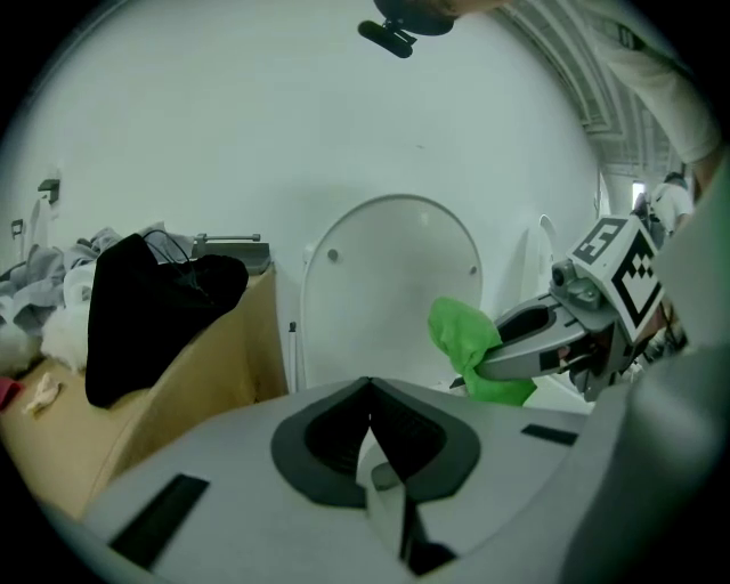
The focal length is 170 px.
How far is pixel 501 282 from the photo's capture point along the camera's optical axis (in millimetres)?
664

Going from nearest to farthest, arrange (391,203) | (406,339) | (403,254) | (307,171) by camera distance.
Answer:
1. (391,203)
2. (403,254)
3. (406,339)
4. (307,171)

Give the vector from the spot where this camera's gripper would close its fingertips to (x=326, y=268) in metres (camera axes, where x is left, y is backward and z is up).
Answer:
(0.062, -0.130, 0.087)

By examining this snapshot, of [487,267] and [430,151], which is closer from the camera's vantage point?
[430,151]

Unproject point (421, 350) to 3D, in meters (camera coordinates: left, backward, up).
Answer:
(-0.115, -0.329, -0.118)

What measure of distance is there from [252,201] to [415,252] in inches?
16.55

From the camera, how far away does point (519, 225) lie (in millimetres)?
600

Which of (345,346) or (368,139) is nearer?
(345,346)

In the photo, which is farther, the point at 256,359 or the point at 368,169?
the point at 368,169

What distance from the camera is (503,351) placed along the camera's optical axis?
0.393 ft

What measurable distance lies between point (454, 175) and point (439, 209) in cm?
36.0

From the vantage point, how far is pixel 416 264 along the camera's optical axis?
27.7 centimetres

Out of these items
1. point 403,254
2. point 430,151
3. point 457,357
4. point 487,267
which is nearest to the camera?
point 457,357

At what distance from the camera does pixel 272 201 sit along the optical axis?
1.252 feet

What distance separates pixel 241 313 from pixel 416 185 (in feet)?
1.77

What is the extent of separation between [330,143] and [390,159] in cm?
17.1

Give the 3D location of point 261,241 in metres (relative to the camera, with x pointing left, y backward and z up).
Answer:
(0.273, -0.409, 0.137)

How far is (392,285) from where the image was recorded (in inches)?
10.85

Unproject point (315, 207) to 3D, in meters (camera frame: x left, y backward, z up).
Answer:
(0.128, -0.414, 0.224)

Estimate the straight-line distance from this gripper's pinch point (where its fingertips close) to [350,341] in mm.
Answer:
177

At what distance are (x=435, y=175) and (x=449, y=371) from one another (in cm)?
56.2

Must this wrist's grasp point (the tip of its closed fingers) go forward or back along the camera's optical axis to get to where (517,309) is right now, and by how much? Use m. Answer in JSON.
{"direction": "forward", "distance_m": 0.048}

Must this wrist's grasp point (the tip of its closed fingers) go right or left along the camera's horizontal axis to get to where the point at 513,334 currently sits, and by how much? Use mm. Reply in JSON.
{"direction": "right", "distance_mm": 160}

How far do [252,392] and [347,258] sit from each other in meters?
0.29

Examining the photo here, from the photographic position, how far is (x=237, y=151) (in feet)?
1.01

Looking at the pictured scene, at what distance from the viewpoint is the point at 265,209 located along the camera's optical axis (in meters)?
0.38

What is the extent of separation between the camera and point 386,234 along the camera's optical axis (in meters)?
0.25
